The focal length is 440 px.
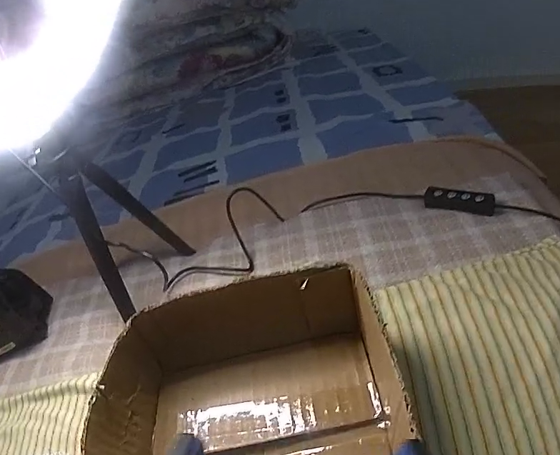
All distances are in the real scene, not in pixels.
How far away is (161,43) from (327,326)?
945mm

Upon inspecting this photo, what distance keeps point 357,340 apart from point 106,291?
293 millimetres

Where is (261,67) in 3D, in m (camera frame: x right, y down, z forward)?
(-0.048, -0.416, 1.082)

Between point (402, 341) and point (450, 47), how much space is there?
156.2 centimetres

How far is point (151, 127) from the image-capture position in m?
0.971

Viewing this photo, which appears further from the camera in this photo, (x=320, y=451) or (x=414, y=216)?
(x=414, y=216)

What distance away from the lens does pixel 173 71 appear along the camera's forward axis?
105.1 cm

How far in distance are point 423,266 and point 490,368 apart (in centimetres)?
11.7

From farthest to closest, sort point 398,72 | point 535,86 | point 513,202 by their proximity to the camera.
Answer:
point 535,86 → point 398,72 → point 513,202

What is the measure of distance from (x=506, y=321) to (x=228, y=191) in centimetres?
36.9

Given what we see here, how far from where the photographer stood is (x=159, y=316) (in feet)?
0.964

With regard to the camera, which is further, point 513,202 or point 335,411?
point 513,202

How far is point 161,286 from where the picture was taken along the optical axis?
1.419ft

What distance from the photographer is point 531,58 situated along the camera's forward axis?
1503 mm

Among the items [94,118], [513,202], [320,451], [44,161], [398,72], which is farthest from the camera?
[94,118]

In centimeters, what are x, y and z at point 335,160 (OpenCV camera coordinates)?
(6.8, -8.5, 54.4)

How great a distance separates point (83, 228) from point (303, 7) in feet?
4.419

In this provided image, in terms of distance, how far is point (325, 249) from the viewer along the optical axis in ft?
1.312

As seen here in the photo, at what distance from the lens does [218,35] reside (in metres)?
1.001

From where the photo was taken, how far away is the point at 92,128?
1097 mm

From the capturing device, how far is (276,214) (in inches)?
18.52

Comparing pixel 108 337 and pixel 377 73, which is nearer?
pixel 108 337

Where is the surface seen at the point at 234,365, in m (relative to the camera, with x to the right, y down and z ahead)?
(-0.033, 0.099, 0.306)
